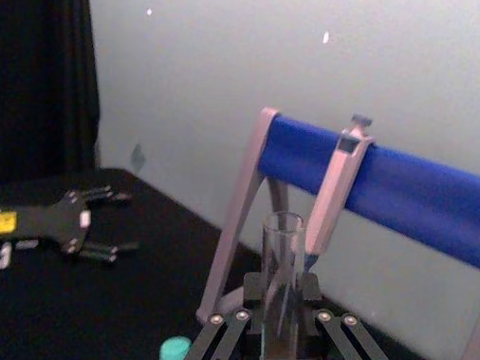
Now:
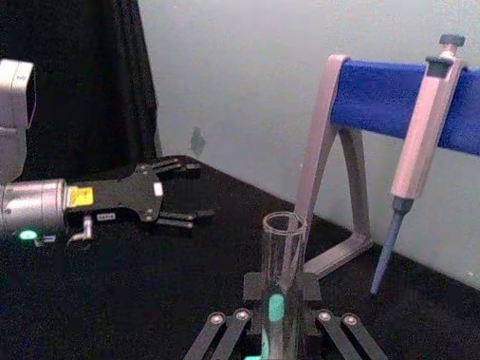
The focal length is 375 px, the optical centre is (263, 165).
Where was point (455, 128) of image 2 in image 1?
[359, 196]
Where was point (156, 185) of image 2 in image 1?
[84, 215]
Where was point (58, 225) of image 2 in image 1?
out of view
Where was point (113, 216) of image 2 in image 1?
[34, 244]
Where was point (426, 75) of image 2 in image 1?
[337, 148]
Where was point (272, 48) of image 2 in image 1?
[217, 82]
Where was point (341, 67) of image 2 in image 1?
[271, 121]
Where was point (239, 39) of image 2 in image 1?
[186, 67]
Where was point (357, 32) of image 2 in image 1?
[293, 83]
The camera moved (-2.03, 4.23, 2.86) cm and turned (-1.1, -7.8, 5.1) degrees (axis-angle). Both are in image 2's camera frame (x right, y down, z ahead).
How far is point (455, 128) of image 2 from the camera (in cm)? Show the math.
Same point in image 1: (359, 196)
Lens distortion: small
Corrected for the turn = (359, 196) rotated by (1.1, 7.8, -5.1) degrees = (418, 179)
Shift in y = 179 - 128 = 51 px
Pixels from centre = 179 - 165 = 14 px
Depth = (focal length * move down - pixels from centre * move ahead) / shift = (375 * 4.23 - 14 * 2.86) / 51 = (1586.25 - 40.04) / 51 = 1546.21 / 51 = 30.3 cm
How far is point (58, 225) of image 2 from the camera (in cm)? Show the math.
Same point in image 1: out of view, so can't triangulate
Estimated depth ≈ 37.0 cm
